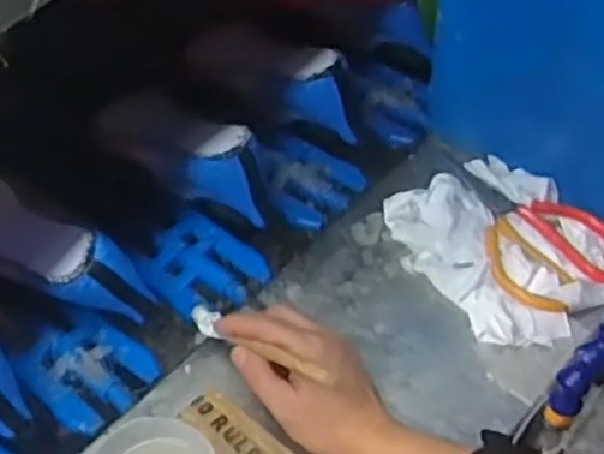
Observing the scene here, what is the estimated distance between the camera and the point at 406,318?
70.1 cm

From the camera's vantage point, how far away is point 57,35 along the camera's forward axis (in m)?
1.118

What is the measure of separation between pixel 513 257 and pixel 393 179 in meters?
0.169

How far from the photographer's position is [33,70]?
3.373 feet

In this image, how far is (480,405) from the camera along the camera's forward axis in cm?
64.0

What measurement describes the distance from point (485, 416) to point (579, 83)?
284 millimetres

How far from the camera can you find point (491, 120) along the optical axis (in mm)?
776

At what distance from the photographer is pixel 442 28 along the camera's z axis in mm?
744

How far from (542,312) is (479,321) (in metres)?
0.050

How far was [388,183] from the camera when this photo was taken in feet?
2.755

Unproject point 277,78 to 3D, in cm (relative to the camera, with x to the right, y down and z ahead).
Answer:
(-2.4, -14.5, 85.1)

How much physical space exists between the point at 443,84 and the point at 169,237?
0.961 feet

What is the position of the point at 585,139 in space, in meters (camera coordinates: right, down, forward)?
(0.242, -0.072, 0.730)

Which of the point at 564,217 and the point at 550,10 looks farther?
the point at 564,217

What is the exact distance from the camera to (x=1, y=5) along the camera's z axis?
44.4 cm

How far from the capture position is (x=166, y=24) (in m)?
1.099

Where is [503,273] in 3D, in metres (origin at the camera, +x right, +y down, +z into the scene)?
(0.170, 0.040, 0.706)

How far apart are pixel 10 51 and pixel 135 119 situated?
0.259m

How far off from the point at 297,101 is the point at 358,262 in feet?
0.625
